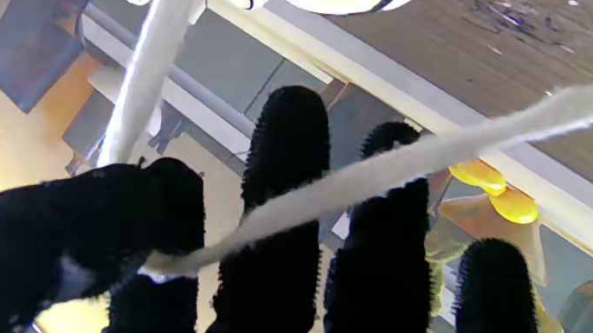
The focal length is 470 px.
More than 10 inches between the camera and the spot at <507, 197>? -> Yes
Find the distance between the spot at <66, 104> and the camera. -> 24.3 inches
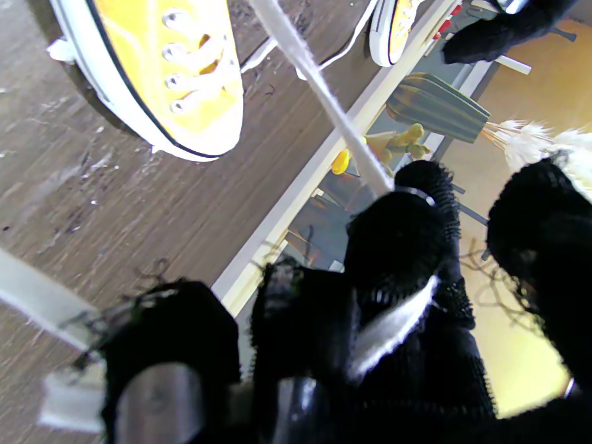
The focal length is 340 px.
More than 10 inches between the camera and the spot at <525, 89>? -> Yes
Find the distance between the spot at <515, 155> and the camera. -> 22.0 inches
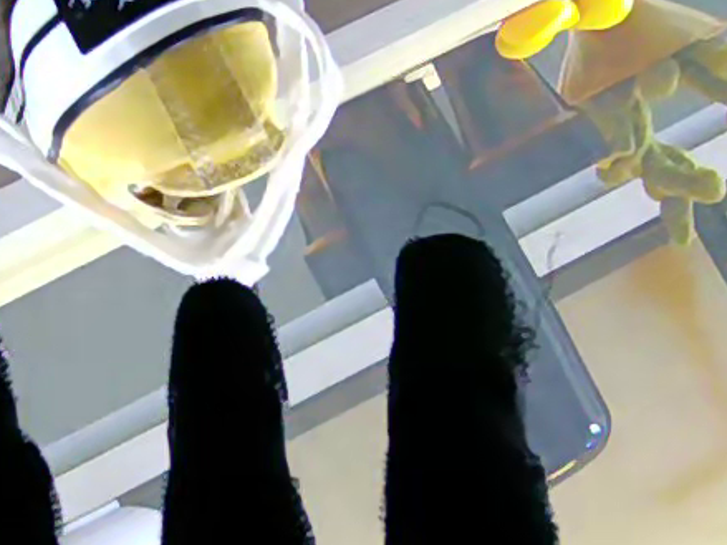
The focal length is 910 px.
More than 40 inches between the camera and the spot at <524, 247>? -> No
Find the distance between the spot at <544, 250> and the camera. -> 22.6 inches
